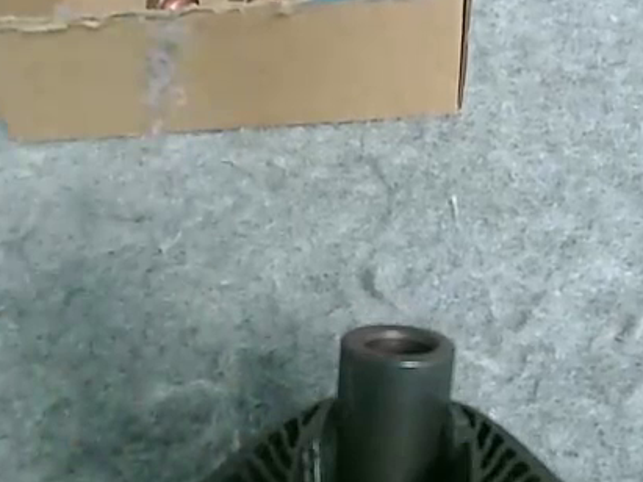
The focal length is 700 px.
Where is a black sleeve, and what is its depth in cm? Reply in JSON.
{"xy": [388, 435], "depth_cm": 11.0}
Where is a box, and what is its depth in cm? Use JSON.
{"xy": [207, 60], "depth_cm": 21.1}
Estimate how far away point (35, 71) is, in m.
0.209
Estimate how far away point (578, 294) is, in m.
0.205
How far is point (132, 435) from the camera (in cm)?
18.3
